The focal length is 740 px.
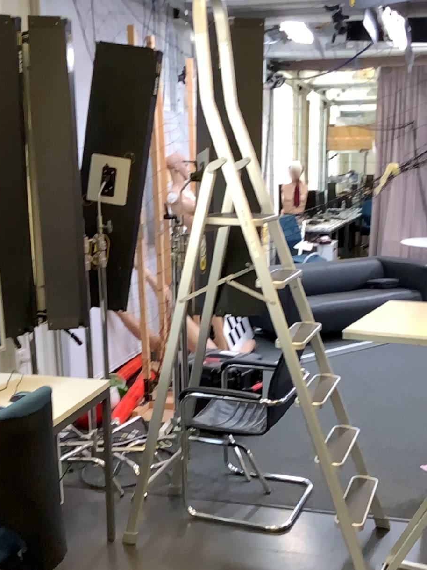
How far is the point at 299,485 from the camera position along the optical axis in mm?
3791

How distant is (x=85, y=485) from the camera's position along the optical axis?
12.6 feet

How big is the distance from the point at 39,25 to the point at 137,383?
228 cm

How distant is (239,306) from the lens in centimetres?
350

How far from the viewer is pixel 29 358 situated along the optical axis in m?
3.77

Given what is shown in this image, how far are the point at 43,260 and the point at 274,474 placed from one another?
1.67m

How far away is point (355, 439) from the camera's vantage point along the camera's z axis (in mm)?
3071

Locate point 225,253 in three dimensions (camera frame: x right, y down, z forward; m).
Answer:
(0.05, -0.14, 3.36)

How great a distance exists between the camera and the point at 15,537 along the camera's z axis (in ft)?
7.64

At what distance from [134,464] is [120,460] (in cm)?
18

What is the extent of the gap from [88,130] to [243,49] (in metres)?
0.84

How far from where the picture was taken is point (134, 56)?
3783mm

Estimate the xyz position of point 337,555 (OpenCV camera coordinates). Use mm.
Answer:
(522, 1134, 3059)

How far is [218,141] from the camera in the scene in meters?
3.04

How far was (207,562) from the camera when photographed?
3021 millimetres

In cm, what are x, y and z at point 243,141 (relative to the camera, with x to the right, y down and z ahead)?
(12, -57, 303)
